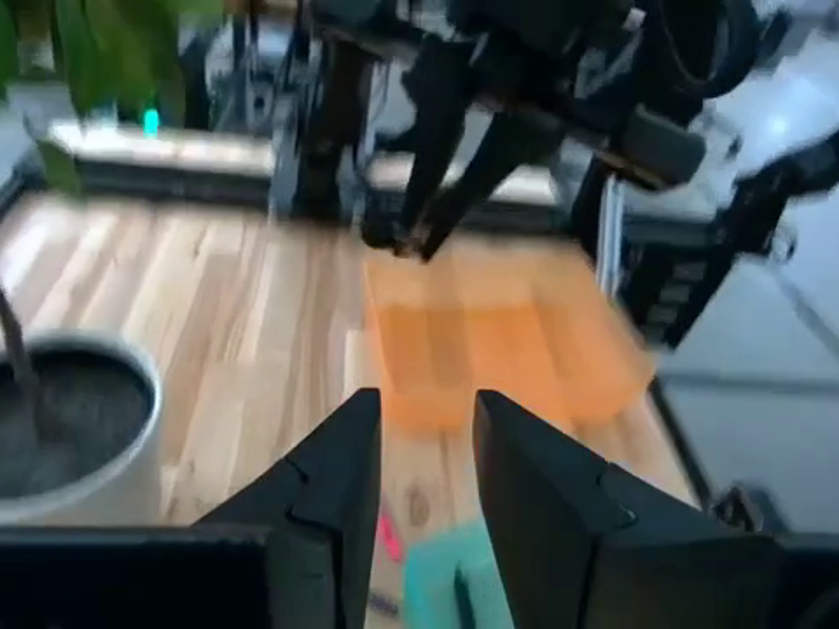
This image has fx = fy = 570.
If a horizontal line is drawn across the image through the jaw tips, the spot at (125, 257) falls above it.
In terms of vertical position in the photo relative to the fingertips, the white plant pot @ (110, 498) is further down.
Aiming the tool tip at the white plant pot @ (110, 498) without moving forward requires 166 millimetres left and 149 millimetres down.
